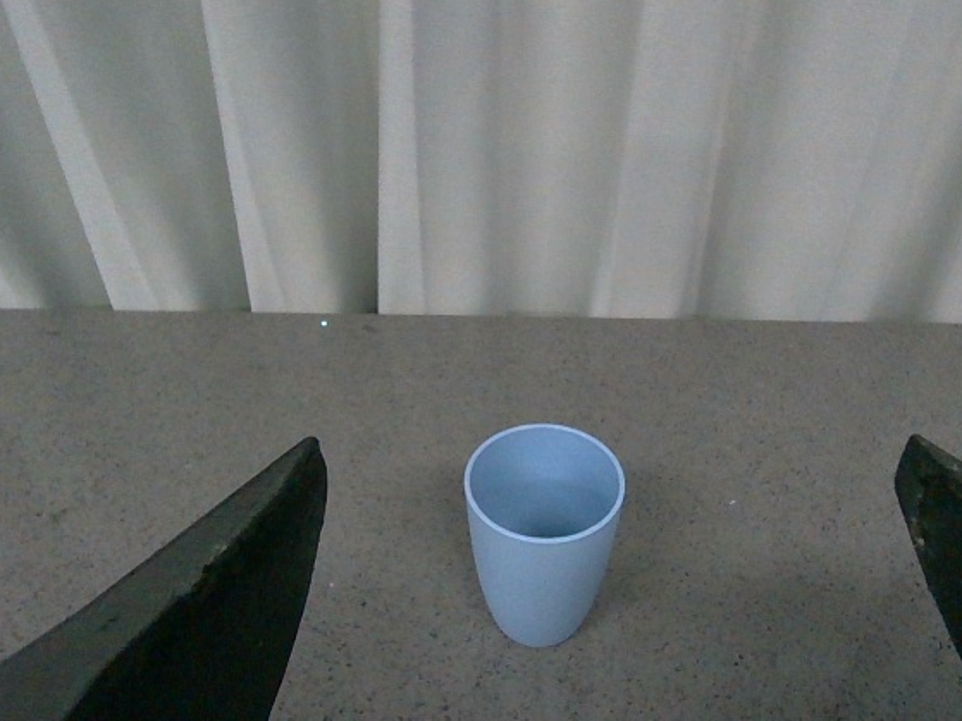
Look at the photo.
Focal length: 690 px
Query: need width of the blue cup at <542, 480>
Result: Approximately 67 millimetres.
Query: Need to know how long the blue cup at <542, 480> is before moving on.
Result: Approximately 119 millimetres.
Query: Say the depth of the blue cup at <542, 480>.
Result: Approximately 391 millimetres.
